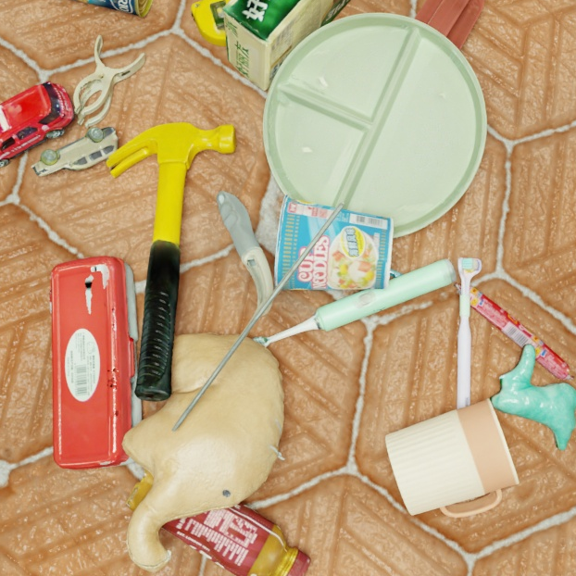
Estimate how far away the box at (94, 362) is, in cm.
82.6
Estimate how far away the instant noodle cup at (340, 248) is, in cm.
83.4
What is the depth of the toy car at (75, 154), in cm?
86.5
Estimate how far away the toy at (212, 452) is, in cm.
76.4
